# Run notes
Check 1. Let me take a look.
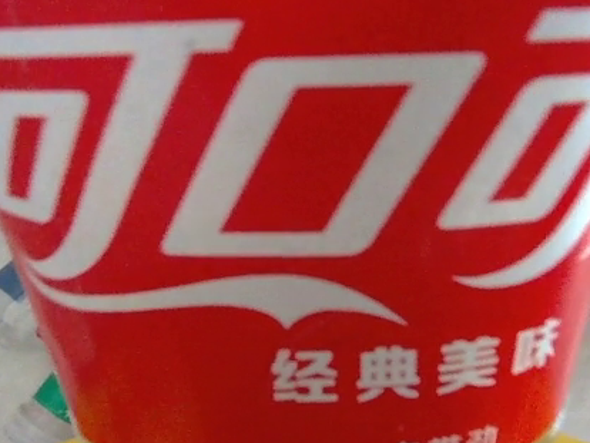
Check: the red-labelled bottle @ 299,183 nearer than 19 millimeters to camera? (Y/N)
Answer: N
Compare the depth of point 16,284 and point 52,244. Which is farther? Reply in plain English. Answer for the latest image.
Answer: Point 16,284 is further.
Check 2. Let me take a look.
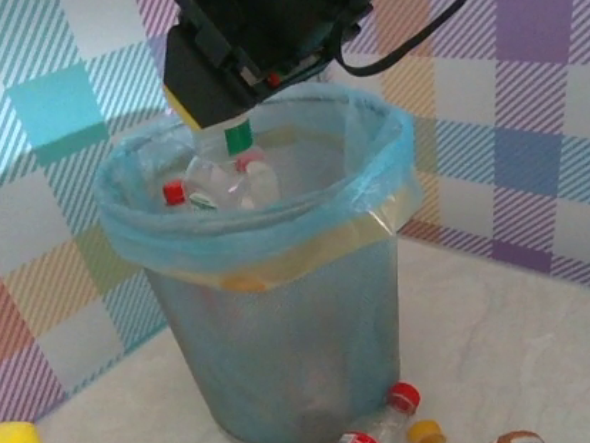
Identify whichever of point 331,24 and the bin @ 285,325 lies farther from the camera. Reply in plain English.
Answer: The farther one is the bin @ 285,325.
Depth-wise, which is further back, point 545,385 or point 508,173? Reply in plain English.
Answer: Point 508,173 sits farther back.
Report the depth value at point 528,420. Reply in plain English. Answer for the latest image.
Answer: That's 523 millimeters.
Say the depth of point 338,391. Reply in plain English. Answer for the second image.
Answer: Estimated at 503 millimeters.
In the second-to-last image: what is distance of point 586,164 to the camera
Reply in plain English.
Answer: Around 49 millimeters.
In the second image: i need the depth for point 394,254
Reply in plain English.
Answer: Approximately 482 millimeters.
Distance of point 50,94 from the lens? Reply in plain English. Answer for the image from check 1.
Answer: Point 50,94 sits about 46 millimeters away.
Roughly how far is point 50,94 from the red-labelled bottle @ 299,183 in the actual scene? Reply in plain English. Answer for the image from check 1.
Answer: Somewhere around 21 millimeters.
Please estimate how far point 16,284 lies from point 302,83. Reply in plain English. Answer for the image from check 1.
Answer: 395 millimeters
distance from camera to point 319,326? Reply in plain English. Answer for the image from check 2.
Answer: Close to 451 millimeters.
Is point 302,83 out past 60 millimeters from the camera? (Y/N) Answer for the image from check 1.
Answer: N
